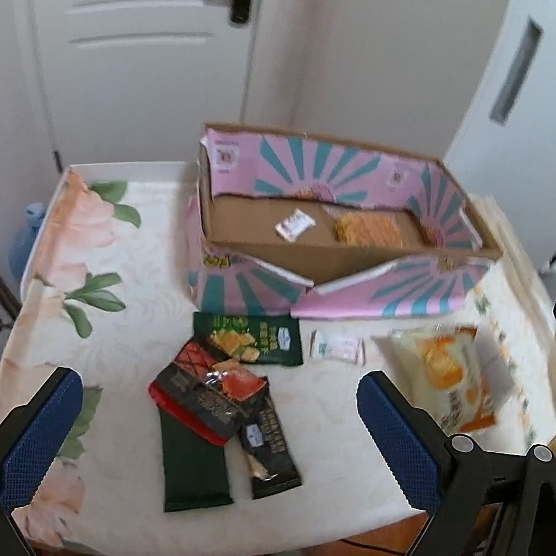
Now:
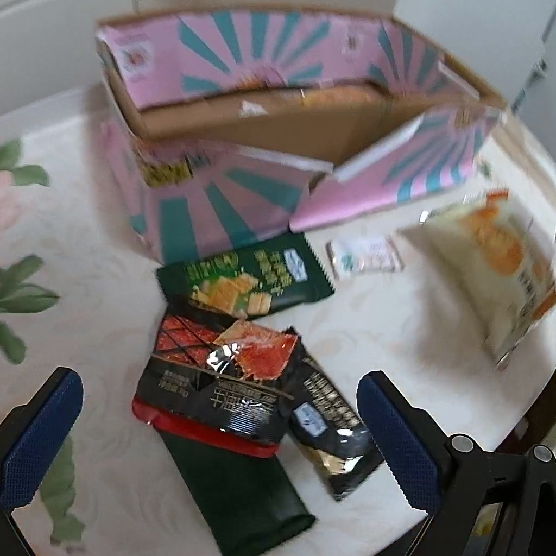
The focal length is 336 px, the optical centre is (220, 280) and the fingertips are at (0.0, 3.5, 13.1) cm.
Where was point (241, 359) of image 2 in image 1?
[224, 381]
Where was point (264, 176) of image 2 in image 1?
[275, 278]
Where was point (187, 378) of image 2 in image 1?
[188, 381]
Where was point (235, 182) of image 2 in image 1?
[256, 277]
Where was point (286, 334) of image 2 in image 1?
[259, 378]
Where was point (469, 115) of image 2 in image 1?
[454, 262]
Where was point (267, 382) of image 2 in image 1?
[235, 400]
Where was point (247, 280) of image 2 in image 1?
[248, 338]
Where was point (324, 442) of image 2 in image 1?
[258, 453]
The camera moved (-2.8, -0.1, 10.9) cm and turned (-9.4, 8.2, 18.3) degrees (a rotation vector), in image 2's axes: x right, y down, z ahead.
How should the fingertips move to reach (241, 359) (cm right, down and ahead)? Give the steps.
In image 1: (224, 381)
Lens distortion: small
Without the rotation = (224, 381) rotated by (9.4, -8.2, -18.3) degrees = (199, 326)
Disparity in x = 199 − 241 = -42 px
Pixels from centre = 199 − 220 = -21 px
Depth = (focal length × move right − pixels from centre × move ahead) ÷ disparity = (336 × (-2.8) − (-21) × 10.9) ÷ (-42) = (-940.8 − (-228.9)) ÷ (-42) = -711.9 ÷ (-42) = 16.9 cm
Right of the camera = (x − centre x) × depth ÷ focal length = (241 − 220) × 16.9 ÷ 336 = 1.1 cm
Down from the camera = (y − centre y) × depth ÷ focal length = (359 − 280) × 16.9 ÷ 336 = 4.0 cm
Offset = (right, down, depth) − fingertips = (1.1, 4.0, 16.9) − (0.0, 3.5, 13.1) = (1.1, 0.5, 3.8) cm
Is that point where the fingertips would close? no
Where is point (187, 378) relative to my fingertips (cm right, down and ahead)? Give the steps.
In image 1: (188, 381)
Lens distortion: small
Without the rotation = (188, 381) rotated by (9.4, -8.2, -18.3) degrees = (166, 338)
Disparity in y = 338 − 378 = -40 px
Pixels from centre = 338 − 280 = 58 px
Depth = (focal length × move down − pixels from centre × move ahead) ÷ disparity = (336 × (-0.1) − 58 × 10.9) ÷ (-40) = (-33.6 − 632.2) ÷ (-40) = -665.8 ÷ (-40) = 16.6 cm
Right of the camera ≈ -1.7 cm
Down from the camera ≈ 5.0 cm
Offset = (right, down, depth) − fingertips = (-1.7, 5.0, 16.6) − (0.0, 3.5, 13.1) = (-1.7, 1.5, 3.5) cm
Is that point where the fingertips would close? no
